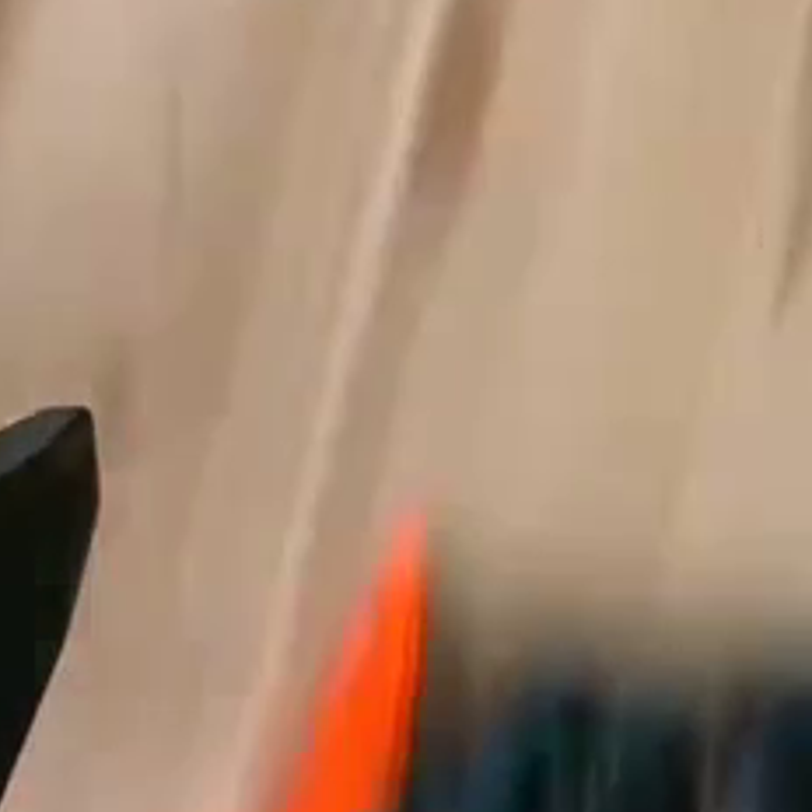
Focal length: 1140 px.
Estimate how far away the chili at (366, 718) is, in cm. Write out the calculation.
Actual size ≈ 2.4 cm
Edges: (324, 700), (415, 739)
Size in pixels = √((415 - 324)² + (739 - 700)²) = 99 px
Depth = focal length · actual size / size in pixels = 1140 · 2.4 / 99 = 27.6 cm
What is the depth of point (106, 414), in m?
0.24
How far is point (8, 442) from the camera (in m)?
0.09
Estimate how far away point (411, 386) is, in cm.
26.0
